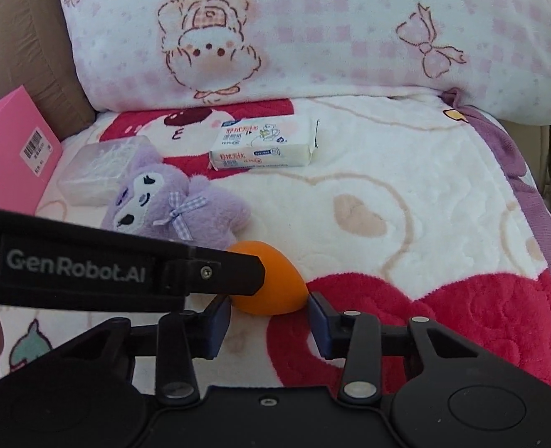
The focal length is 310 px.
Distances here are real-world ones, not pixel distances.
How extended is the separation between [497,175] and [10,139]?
1.485 feet

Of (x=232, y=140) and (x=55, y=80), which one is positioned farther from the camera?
(x=55, y=80)

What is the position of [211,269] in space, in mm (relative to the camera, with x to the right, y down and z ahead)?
(-22, 16, 104)

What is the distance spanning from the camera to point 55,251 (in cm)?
5.1

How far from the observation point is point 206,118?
29.8 cm

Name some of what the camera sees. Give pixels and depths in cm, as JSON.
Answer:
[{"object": "blanket", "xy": [395, 175], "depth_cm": 21.0}]

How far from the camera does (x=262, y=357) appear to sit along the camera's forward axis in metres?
0.149

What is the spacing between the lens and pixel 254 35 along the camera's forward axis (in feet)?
0.839

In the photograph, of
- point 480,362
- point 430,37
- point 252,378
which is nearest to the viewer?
point 480,362

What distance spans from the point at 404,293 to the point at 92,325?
0.651 feet

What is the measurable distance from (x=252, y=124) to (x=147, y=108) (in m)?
0.165

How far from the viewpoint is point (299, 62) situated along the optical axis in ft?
0.887

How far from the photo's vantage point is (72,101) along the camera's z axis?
32.5 centimetres

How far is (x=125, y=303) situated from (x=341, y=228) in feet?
0.485

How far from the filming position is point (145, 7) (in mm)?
236

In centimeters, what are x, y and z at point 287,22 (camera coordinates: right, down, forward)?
(1.2, -18.7, 24.4)

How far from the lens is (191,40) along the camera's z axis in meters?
0.260

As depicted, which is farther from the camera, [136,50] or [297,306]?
[136,50]
